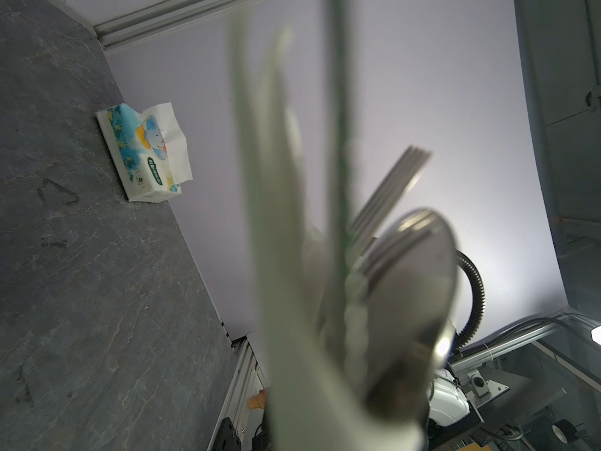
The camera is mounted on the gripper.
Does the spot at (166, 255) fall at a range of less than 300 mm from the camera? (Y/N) N
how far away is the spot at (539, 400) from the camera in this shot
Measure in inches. 21.3 in
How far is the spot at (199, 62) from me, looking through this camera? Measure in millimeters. 598 mm
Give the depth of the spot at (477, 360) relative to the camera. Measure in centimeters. 68.6 cm
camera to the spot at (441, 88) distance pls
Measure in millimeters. 605 mm
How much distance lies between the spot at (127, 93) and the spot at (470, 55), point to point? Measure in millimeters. 815 mm
